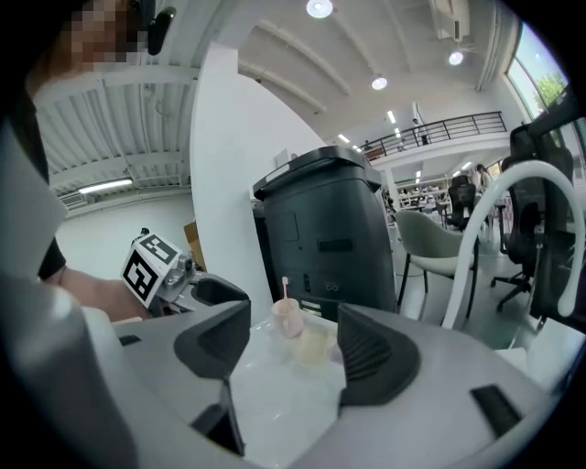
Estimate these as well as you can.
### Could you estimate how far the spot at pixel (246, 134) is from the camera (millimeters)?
approximately 1560 millimeters

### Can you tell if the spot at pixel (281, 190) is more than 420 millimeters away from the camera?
yes

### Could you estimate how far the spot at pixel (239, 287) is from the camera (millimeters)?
approximately 574 millimeters

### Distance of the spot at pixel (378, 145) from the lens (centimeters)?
approximately 470.2 centimeters

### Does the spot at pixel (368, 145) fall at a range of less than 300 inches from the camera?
yes

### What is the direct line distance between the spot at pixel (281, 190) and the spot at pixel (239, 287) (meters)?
approximately 0.469 meters

